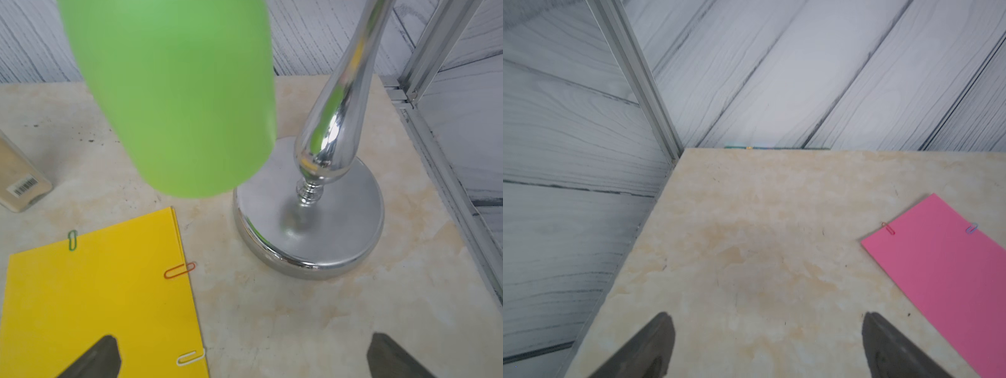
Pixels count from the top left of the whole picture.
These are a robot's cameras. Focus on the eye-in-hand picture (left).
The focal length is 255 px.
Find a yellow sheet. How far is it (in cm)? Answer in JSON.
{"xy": [92, 307], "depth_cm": 20.3}
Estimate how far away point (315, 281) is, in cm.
21.7
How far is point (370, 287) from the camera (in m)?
0.217
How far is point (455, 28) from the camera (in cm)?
31.8
